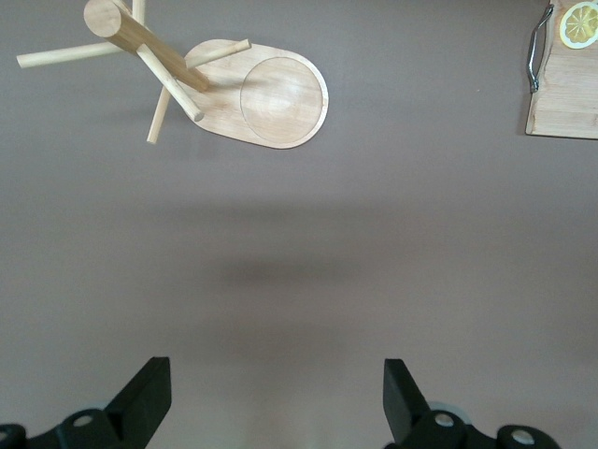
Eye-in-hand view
i need the depth for the cutting board
(Unit: metres) 0.532
How far does the camera sit from the spot at (x=482, y=291)? (Unit: metres) 0.621
Camera distance of the spot at (x=483, y=24)? (Unit: metres) 0.521
